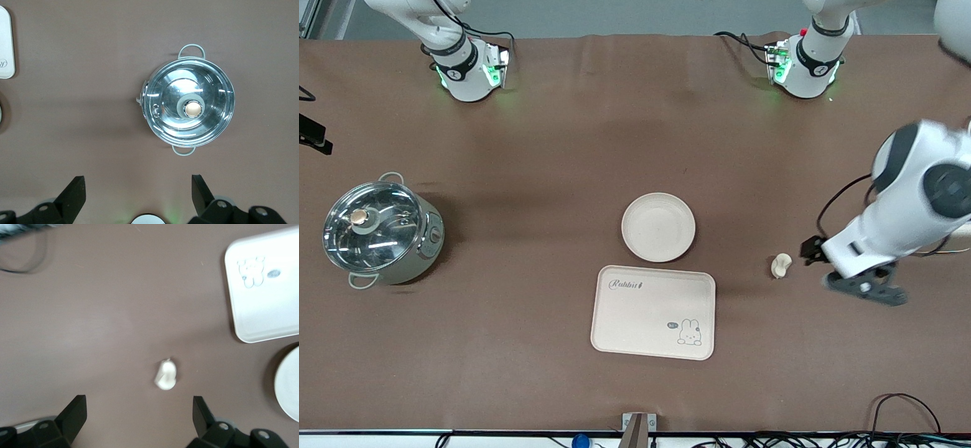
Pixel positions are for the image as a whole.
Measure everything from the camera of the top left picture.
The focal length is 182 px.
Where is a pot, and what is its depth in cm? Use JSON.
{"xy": [189, 108], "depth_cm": 43.3}
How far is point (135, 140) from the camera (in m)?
0.646
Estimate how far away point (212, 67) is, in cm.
46.5
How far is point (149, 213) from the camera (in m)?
0.712
